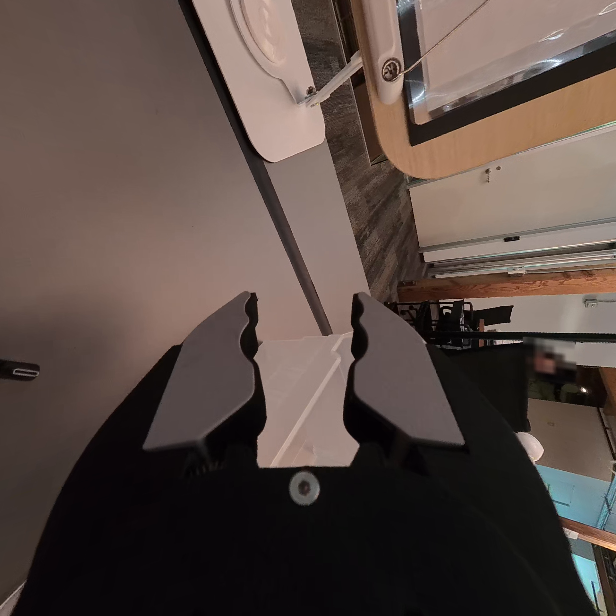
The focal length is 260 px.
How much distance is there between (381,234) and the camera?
8.548 feet

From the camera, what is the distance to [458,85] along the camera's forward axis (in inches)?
6.76

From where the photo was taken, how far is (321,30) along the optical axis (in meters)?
1.76

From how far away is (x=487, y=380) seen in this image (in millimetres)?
723

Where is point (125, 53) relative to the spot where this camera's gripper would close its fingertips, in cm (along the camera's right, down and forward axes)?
(-11.5, -15.6, 2.0)

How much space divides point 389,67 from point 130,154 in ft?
0.57

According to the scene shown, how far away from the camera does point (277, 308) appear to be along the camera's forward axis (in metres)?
0.28

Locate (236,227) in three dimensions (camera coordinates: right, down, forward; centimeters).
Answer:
(-6.5, -7.4, 23.6)

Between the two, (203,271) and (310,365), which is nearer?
(310,365)

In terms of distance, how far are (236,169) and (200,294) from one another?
0.12m

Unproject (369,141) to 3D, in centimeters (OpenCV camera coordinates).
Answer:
(54.7, -147.7, 229.0)

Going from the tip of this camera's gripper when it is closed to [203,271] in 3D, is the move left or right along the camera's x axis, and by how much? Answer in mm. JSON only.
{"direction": "left", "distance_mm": 83}

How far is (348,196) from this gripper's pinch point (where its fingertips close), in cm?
210.7

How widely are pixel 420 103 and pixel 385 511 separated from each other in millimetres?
230

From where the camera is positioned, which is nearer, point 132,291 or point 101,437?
point 101,437

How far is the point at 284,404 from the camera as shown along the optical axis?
16.1 cm

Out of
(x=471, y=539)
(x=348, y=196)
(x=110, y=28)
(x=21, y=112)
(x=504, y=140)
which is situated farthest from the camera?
(x=348, y=196)

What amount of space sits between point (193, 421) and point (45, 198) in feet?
0.50

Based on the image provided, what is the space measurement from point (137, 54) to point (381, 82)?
16.2cm

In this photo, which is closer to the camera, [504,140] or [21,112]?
[21,112]

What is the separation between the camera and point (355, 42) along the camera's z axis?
2014mm

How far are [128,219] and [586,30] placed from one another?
11.77 inches

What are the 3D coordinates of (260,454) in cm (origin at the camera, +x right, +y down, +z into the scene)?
(-2.5, 7.6, 13.3)

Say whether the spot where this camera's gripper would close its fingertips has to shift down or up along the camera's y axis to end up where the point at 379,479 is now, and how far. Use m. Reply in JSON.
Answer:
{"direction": "down", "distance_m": 0.041}

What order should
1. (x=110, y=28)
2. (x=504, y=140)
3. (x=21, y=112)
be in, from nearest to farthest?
(x=21, y=112)
(x=110, y=28)
(x=504, y=140)

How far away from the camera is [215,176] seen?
0.715 ft

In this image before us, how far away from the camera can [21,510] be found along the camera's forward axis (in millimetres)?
126
